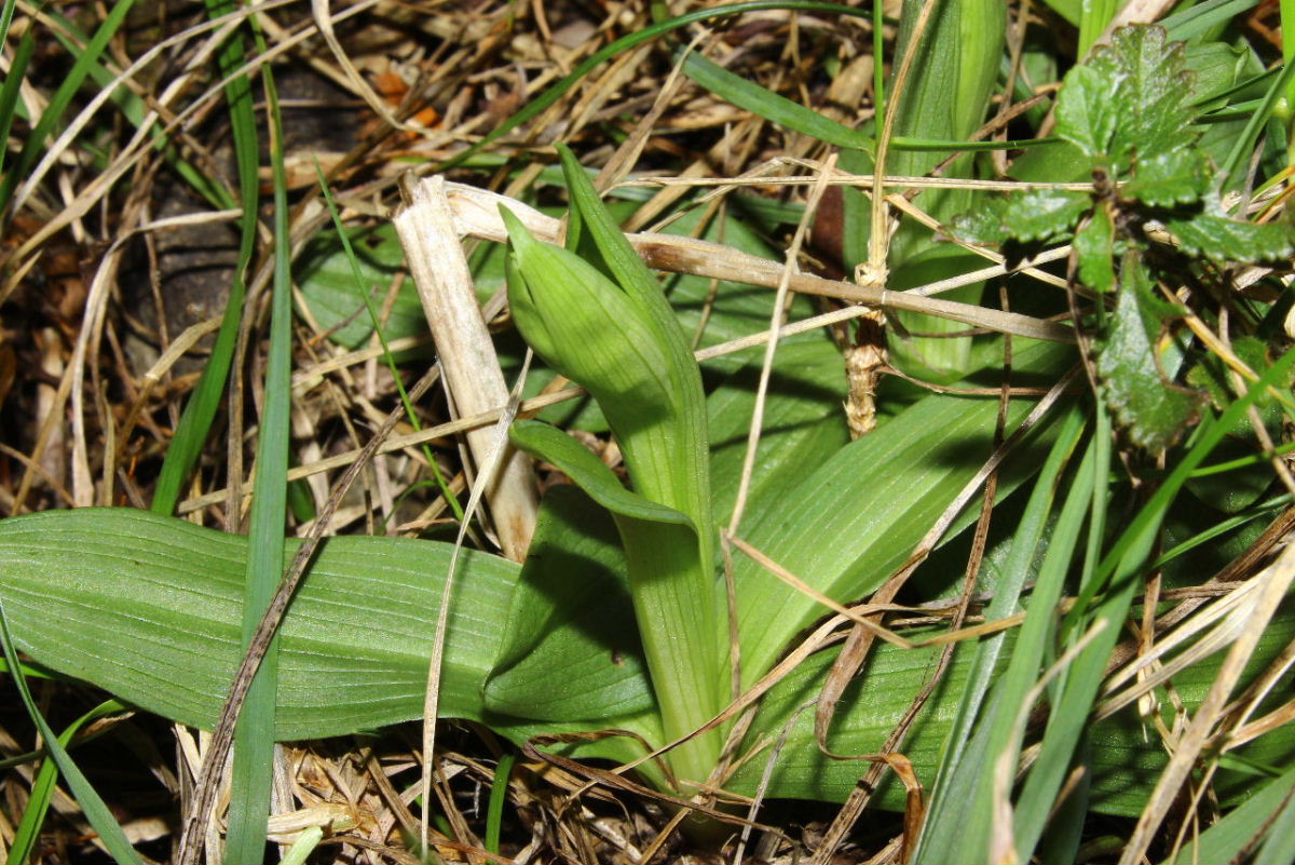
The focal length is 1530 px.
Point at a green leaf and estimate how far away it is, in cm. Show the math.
Pixel: (655, 592)
Endpoints: (546, 423), (718, 755)
Apparent span = sqrt((718 - 546)**2 + (755 - 423)**2) = 374 px
Real span ~ 4.1 cm
Depth = focal length * real span / apparent span = 1530 * 4.1 / 374 = 16.8 cm
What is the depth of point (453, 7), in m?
0.26
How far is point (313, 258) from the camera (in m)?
0.23
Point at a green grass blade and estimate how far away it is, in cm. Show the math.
Pixel: (816, 119)
Endpoints: (684, 72), (1054, 140)
Apparent span = sqrt((1054 - 684)**2 + (140 - 72)**2) = 376 px
Real span ~ 5.1 cm
Depth = focal length * real span / apparent span = 1530 * 5.1 / 376 = 20.8 cm
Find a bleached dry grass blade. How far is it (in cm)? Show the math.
Pixel: (740, 267)
Endpoints: (451, 205), (1073, 339)
Apparent span = sqrt((1073 - 451)**2 + (339 - 205)**2) = 636 px
Real span ~ 7.6 cm
Depth = focal length * real span / apparent span = 1530 * 7.6 / 636 = 18.3 cm
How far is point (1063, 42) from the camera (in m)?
0.22
